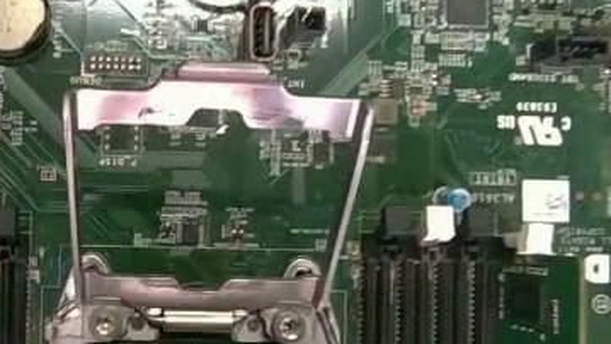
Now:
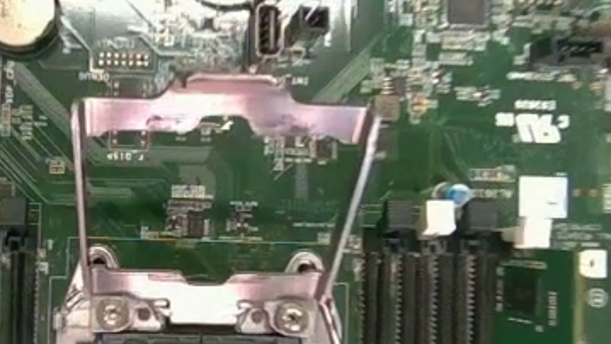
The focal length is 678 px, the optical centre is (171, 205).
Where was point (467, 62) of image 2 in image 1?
[466, 63]
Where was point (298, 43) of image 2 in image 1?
[294, 45]
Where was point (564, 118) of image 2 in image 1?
[566, 120]
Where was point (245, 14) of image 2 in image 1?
[240, 16]
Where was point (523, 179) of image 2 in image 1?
[525, 183]
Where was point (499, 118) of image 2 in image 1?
[500, 120]
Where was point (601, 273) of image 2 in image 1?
[605, 278]
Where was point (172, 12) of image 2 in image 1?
[165, 14]
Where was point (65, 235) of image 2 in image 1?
[57, 243]
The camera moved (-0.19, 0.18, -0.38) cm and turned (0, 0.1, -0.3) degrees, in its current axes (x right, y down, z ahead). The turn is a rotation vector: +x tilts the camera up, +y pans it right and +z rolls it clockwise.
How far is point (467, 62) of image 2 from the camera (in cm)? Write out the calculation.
Same point in image 1: (466, 63)
Lens distortion: small
Corrected for the turn = (466, 63) rotated by (0, -0.1, 0.3) degrees = (465, 65)
Disparity in y = 65 - 62 = 3 px, too small to triangulate
Estimated depth ~ 18.5 cm
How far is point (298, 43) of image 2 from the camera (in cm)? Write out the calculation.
Same point in image 1: (294, 45)
Lens distortion: small
Corrected for the turn = (294, 45) rotated by (0, -0.1, 0.3) degrees = (294, 46)
Disparity in x = 294 - 298 = -4 px, too small to triangulate
Estimated depth ~ 18.3 cm
